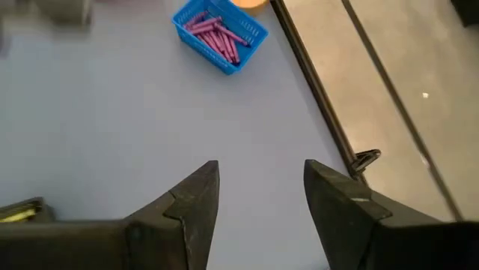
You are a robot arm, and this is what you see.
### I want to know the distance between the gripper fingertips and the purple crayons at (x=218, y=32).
About 44.8 cm

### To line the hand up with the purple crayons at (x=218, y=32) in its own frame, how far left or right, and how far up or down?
Left: 5.5 cm, then up: 7.6 cm

